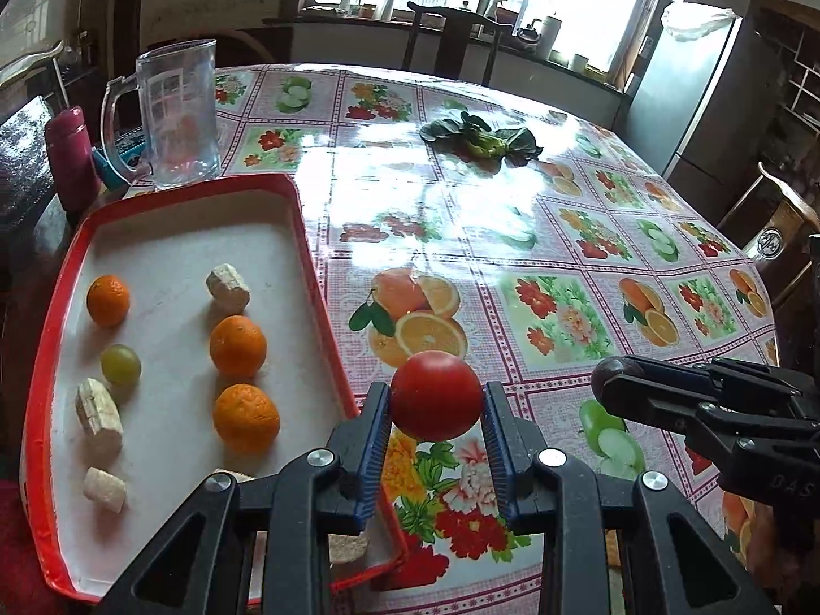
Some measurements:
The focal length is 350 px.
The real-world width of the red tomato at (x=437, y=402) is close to 3.0 centimetres.
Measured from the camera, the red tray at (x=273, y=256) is 24.6 centimetres away.
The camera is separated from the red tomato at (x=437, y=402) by 10.6 centimetres.
